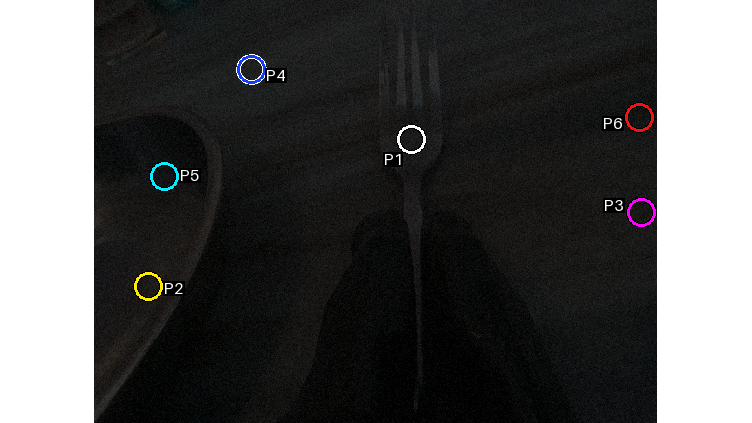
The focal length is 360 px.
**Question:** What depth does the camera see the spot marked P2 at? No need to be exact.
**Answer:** About 5 inches

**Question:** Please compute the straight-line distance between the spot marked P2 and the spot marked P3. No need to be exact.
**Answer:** About 6 inches

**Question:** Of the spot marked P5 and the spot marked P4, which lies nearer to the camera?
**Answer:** The spot marked P5

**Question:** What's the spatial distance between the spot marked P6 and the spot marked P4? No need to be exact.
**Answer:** About 8 inches

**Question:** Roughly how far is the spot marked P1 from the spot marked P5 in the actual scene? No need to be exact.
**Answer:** About 4 inches

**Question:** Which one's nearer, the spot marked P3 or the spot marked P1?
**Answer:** The spot marked P3

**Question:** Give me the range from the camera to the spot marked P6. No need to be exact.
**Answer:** About 4 inches

